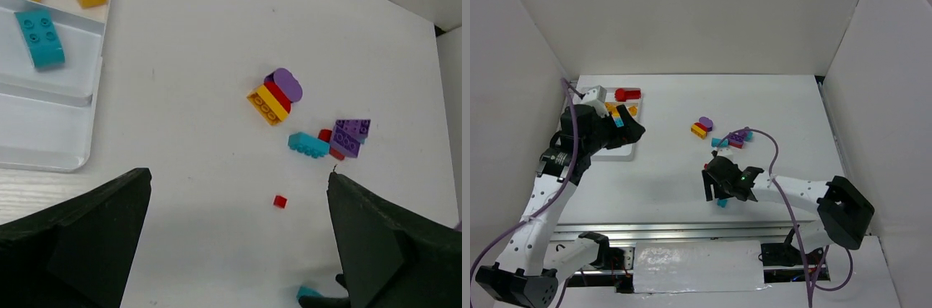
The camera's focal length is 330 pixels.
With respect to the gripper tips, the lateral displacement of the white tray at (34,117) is twenty-four centimetres left.
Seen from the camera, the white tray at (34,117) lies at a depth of thirty-seven centimetres.
